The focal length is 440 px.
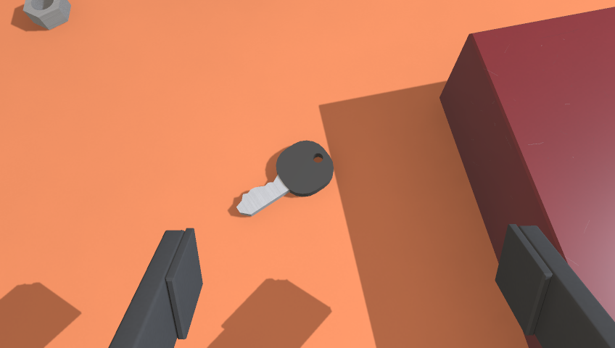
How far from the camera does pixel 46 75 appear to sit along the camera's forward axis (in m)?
0.196

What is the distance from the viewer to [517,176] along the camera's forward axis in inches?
5.27

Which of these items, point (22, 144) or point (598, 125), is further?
point (22, 144)

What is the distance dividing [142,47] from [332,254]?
0.126 meters

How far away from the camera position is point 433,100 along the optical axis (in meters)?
0.185

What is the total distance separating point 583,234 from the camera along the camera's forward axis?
121 millimetres

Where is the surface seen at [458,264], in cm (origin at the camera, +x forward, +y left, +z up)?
(16.0, -5.4, -3.3)

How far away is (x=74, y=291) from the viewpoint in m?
0.161

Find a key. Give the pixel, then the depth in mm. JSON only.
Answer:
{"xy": [291, 177], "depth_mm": 170}

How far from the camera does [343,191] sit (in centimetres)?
17.1

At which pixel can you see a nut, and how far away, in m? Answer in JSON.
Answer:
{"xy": [48, 15], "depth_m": 0.198}

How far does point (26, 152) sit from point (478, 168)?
178 mm

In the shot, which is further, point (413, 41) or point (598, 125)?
point (413, 41)

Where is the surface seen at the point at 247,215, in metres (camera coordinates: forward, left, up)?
(0.168, 0.023, -0.016)

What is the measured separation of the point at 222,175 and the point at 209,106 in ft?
0.107

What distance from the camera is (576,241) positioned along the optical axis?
0.120 metres

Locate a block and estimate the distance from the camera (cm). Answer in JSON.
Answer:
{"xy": [543, 137], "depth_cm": 13.2}

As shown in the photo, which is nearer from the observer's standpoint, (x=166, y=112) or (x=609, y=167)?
(x=609, y=167)

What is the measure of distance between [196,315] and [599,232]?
12.8cm

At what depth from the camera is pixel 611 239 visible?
4.72 inches
